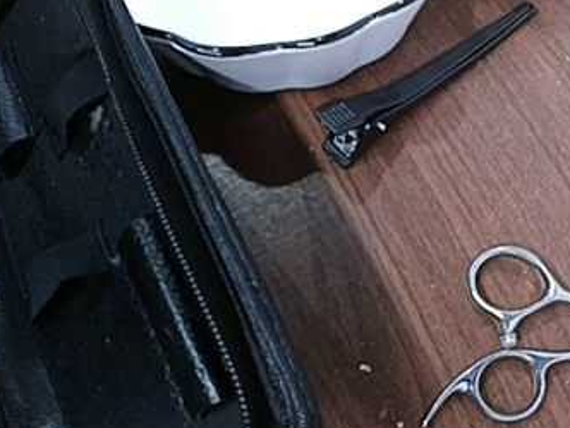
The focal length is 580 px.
The distance from the camera to the black hair clip @ (424, 88) is 21.0 centimeters.
Of the spot at pixel (133, 203) and the spot at pixel (565, 172), the camera is closer to the spot at pixel (133, 203).
From where the picture was taken, the open black case @ (19, 305) is about 19.2 centimeters away.
The spot at pixel (93, 220) lies at roughly 17.4 centimeters from the camera.
The spot at pixel (442, 140) has a depth from the camera of 20.9 centimeters.
Comparing how far the spot at pixel (16, 100) and the spot at pixel (86, 336) are from the camera, the farther is the spot at pixel (16, 100).
The black hair clip @ (424, 88) lies at a distance from the open black case @ (19, 305) of about 16.7 centimeters.
The distance between the camera and the spot at pixel (194, 256) comes out to 14.4 centimeters.
